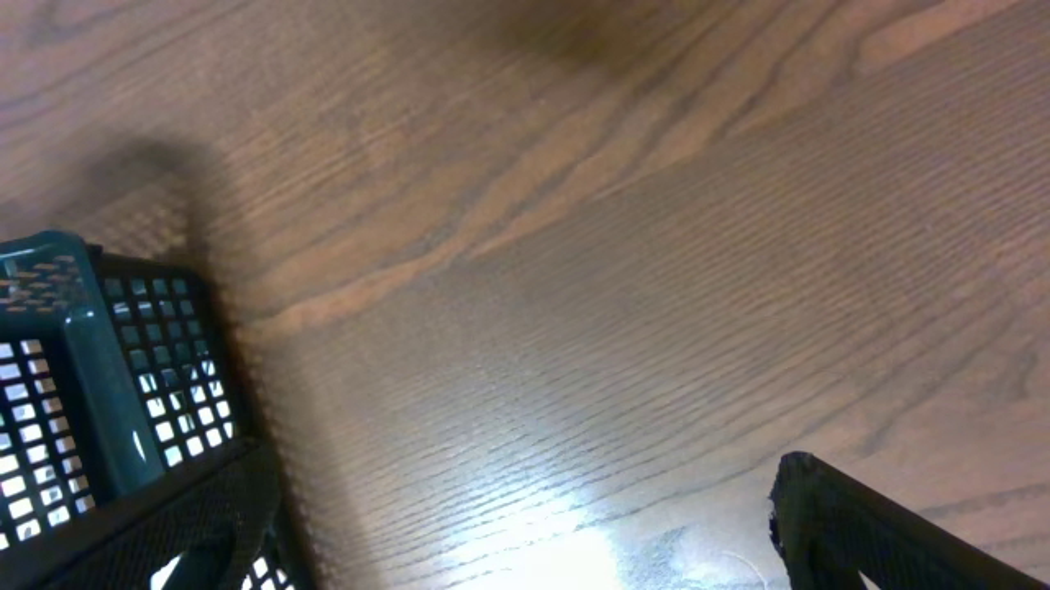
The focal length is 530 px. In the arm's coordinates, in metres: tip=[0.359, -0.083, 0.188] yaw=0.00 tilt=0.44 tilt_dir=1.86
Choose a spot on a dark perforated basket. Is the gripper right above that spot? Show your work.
Dark perforated basket: pixel (74, 449)
Spot straight below the gripper: (570, 352)
Error right in the image ≈ -0.290 m
Error up in the image ≈ -0.061 m
Image right, in the arm's axes = (cos(yaw), sin(yaw)) = (cos(0.00), sin(0.00)) = (1.000, 0.000)
Image up, in the arm's axes = (-sin(yaw), cos(yaw)) = (0.000, 1.000)
Move = error right × image right + error up × image up = -0.290 × (1.000, 0.000) + (-0.061) × (0.000, 1.000) = (-0.290, -0.061) m
New position = tip + move = (0.359, -0.083) + (-0.290, -0.061) = (0.069, -0.144) m
Length of the move = √((-0.290)² + (-0.061)²) = 0.296 m
Lined up (within 0.02 m)? 0.296 ≥ 0.02, so no
